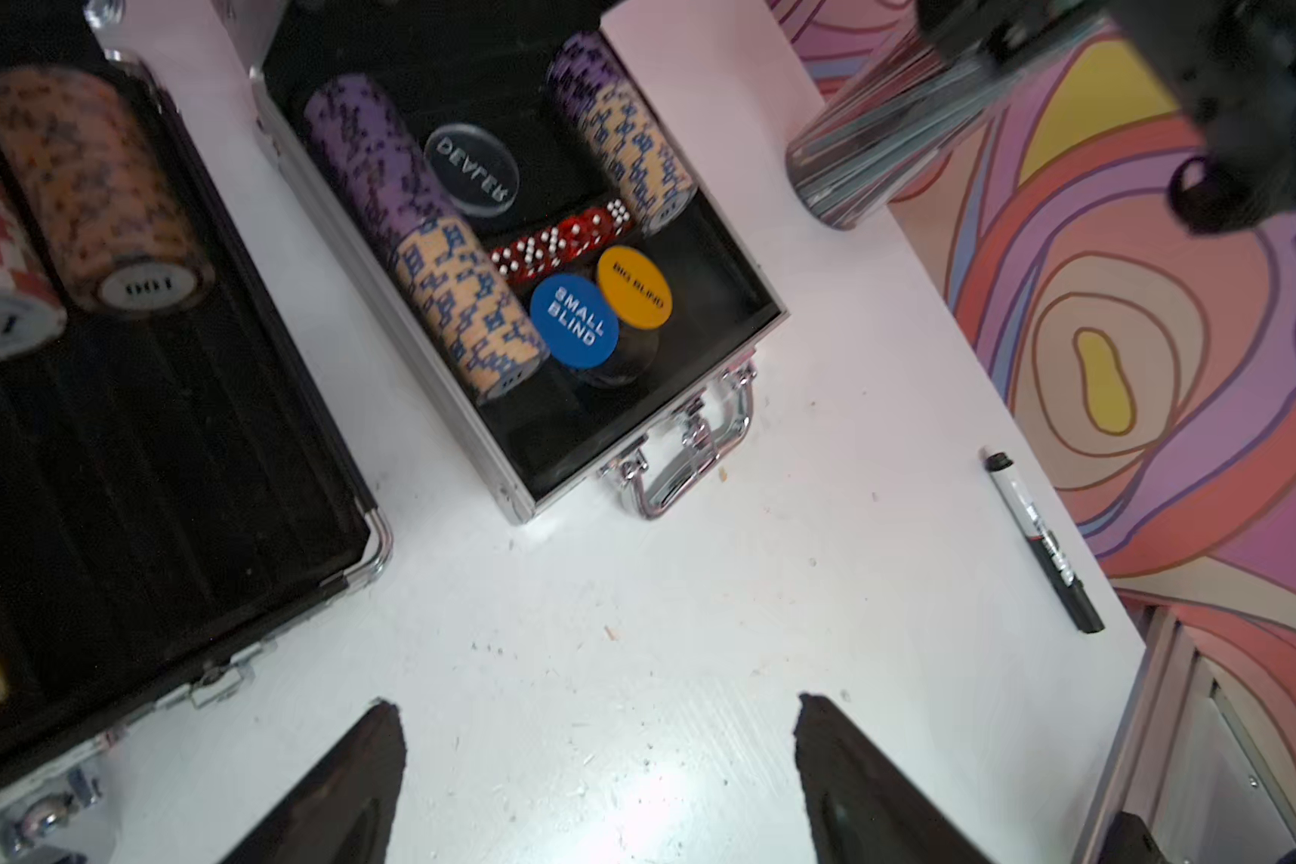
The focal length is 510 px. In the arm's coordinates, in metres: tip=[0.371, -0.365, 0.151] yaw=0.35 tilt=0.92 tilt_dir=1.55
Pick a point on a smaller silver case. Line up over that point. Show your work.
Smaller silver case: pixel (383, 258)
Going straight down, the gripper lands at: (452, 691)
Gap right in the image ≈ -0.051 m
Gap up in the image ≈ 0.158 m
Image right, in the arm's axes = (cos(yaw), sin(yaw)) = (cos(0.35), sin(0.35)) = (0.939, 0.343)
Image up, in the arm's axes = (-sin(yaw), cos(yaw)) = (-0.343, 0.939)
Move = gap right · image right + gap up · image up = -0.051 · (0.939, 0.343) + 0.158 · (-0.343, 0.939) = (-0.102, 0.131) m
Goal = tip + move = (0.371, -0.365) + (-0.102, 0.131) = (0.269, -0.234) m
Length of the move = √((-0.102)² + 0.131²) = 0.166 m
Lined up already (within 0.02 m)? 0.166 ≥ 0.02, so no
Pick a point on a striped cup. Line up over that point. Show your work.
Striped cup: pixel (877, 157)
Going straight down, the gripper lands at: (452, 691)
Gap right in the image ≈ 0.252 m
Gap up in the image ≈ 0.317 m
Image right, in the arm's axes = (cos(yaw), sin(yaw)) = (cos(0.35), sin(0.35)) = (0.939, 0.343)
Image up, in the arm's axes = (-sin(yaw), cos(yaw)) = (-0.343, 0.939)
Move = gap right · image right + gap up · image up = 0.252 · (0.939, 0.343) + 0.317 · (-0.343, 0.939) = (0.128, 0.384) m
Goal = tip + move = (0.371, -0.365) + (0.128, 0.384) = (0.499, 0.019) m
Length of the move = √(0.128² + 0.384²) = 0.405 m
Lined up already (within 0.02 m)? 0.405 ≥ 0.02, so no
